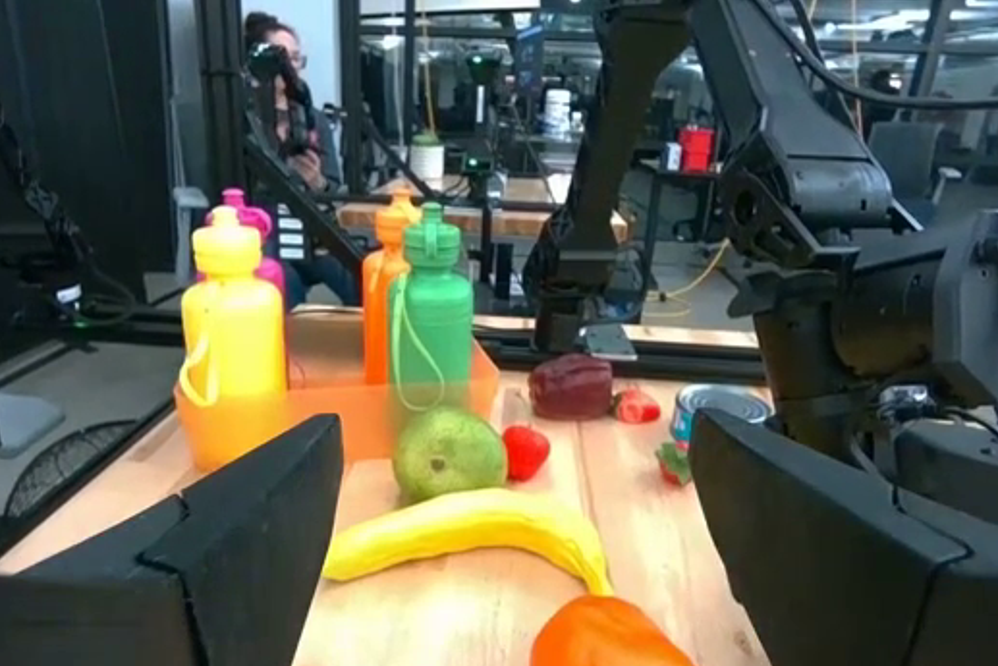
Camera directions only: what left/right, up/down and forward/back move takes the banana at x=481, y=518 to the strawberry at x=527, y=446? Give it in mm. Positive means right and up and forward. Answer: [+37, +29, +93]
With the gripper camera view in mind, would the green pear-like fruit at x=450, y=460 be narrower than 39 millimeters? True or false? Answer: False
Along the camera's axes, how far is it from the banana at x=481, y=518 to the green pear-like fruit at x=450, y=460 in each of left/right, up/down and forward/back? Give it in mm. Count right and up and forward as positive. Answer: [-20, +32, +24]
